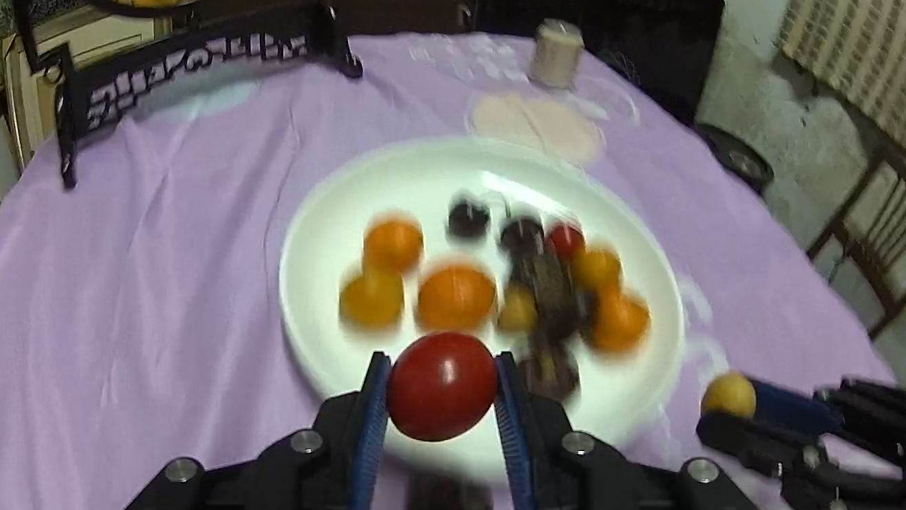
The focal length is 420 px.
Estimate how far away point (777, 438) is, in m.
0.10
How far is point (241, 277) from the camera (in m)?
0.25
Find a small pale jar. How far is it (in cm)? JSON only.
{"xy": [554, 53], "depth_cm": 49.7}
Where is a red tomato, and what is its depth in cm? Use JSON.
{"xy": [441, 385], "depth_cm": 10.2}
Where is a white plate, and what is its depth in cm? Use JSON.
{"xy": [330, 246], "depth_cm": 26.4}
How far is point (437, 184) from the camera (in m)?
0.33
